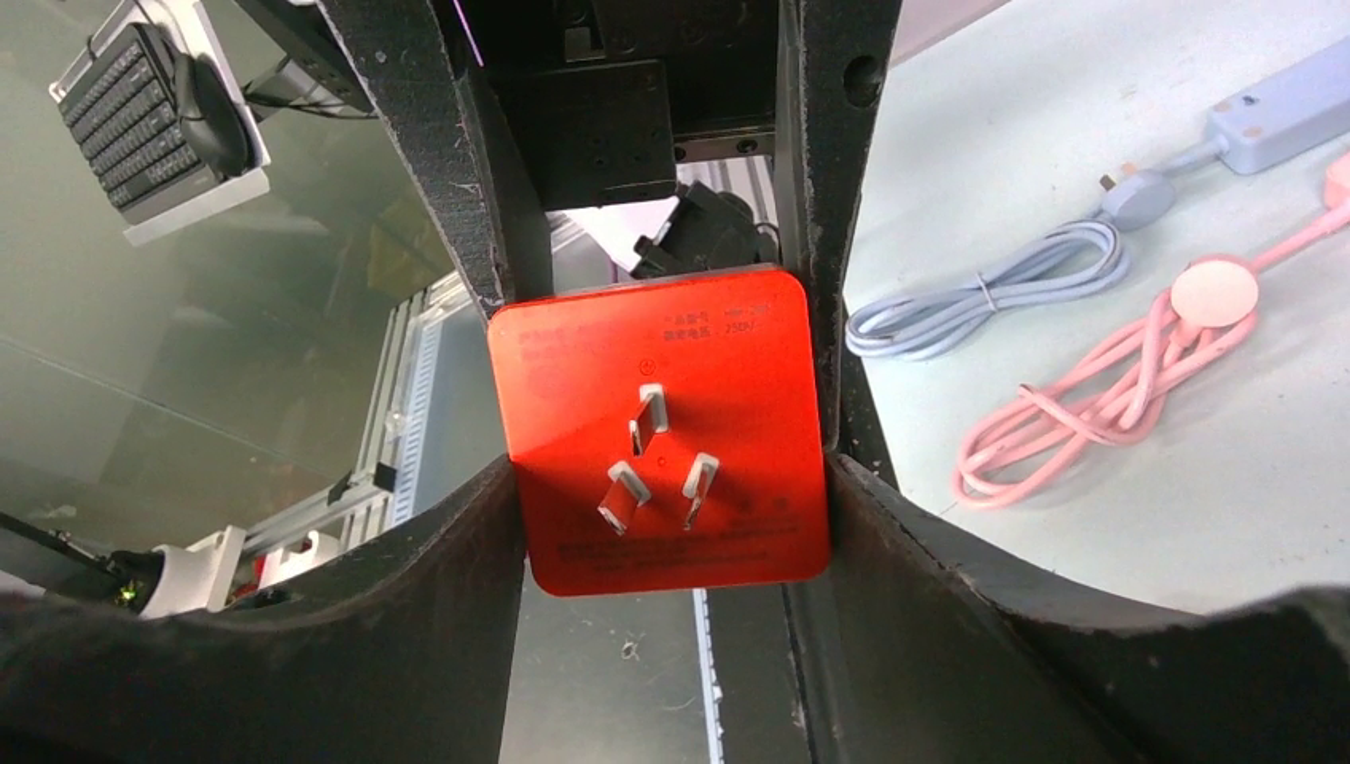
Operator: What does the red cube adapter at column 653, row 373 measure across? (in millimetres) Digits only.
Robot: 59
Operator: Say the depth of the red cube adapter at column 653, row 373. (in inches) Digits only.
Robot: 5.0
